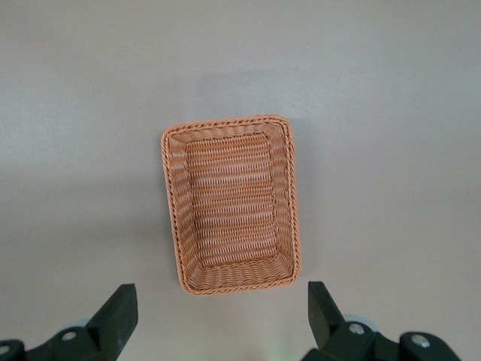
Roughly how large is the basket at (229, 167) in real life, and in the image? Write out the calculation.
Actual size ≈ 34.0 cm
Edges: (224, 120), (242, 290)
Apparent size = √((242 − 224)² + (290 − 120)²) = 171 px
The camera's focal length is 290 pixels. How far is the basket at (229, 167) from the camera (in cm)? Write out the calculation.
Depth = focal length × actual size ÷ apparent size = 290 × 34.0 ÷ 171 = 57.7 cm
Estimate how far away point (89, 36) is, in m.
0.555
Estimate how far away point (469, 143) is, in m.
0.615
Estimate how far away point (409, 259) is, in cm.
65.4
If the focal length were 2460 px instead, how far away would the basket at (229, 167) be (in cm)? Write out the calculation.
Depth = focal length × actual size ÷ apparent size = 2460 × 34.0 ÷ 171 = 489.1 cm
